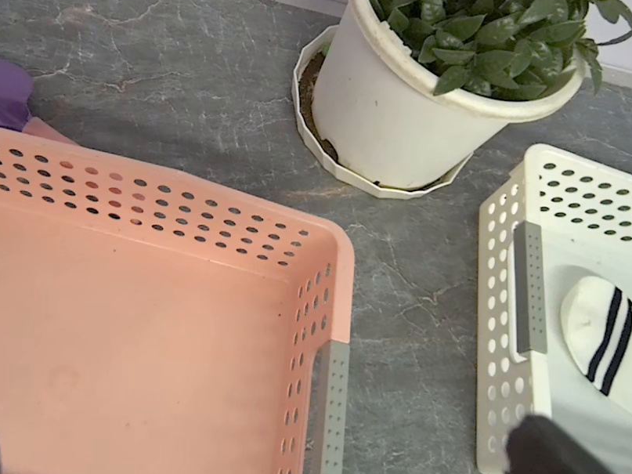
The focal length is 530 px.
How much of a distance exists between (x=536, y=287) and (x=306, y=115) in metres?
0.206

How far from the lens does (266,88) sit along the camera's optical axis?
44.9 centimetres

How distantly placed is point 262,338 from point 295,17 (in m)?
0.287

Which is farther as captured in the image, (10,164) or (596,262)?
(596,262)

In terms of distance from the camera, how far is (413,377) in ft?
1.329

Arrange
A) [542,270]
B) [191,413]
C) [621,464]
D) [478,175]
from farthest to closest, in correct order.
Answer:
1. [478,175]
2. [621,464]
3. [542,270]
4. [191,413]

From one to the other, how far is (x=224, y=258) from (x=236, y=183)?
0.210 ft

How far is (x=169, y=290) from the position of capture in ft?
1.182

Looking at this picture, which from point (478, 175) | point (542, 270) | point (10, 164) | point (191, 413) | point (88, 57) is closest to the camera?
point (10, 164)

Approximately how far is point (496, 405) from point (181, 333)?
20.9cm

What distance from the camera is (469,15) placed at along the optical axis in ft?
1.084

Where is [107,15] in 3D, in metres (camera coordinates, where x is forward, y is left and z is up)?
(0.422, 0.182, 0.182)

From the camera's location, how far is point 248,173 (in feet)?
1.365

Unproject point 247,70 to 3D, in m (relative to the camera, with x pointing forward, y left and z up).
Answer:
(0.449, 0.061, 0.138)

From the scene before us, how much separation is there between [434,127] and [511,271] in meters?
0.111

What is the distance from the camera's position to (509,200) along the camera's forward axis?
1.379ft

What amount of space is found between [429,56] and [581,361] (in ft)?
0.855

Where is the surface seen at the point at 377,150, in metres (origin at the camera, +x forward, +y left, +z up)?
(0.399, -0.044, 0.063)

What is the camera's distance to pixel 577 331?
450 mm

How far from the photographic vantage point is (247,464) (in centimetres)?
34.4

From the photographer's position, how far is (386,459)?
0.379 metres

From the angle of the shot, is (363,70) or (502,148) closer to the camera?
(363,70)
